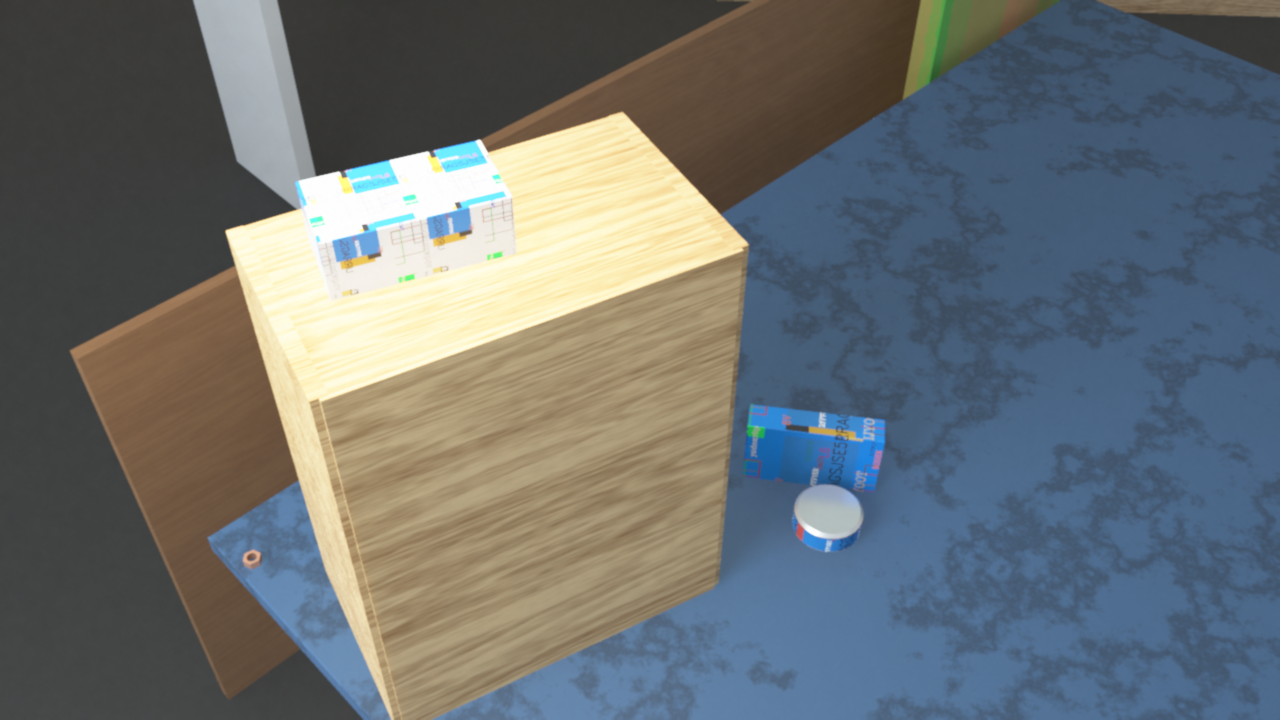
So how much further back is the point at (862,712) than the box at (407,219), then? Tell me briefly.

That's about 1.1 ft.

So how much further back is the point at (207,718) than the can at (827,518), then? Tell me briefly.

That's about 1.8 ft.

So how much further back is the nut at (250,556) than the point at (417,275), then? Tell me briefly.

That's about 1.4 ft.

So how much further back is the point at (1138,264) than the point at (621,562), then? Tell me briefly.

That's about 1.9 ft.

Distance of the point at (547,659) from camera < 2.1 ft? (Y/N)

N

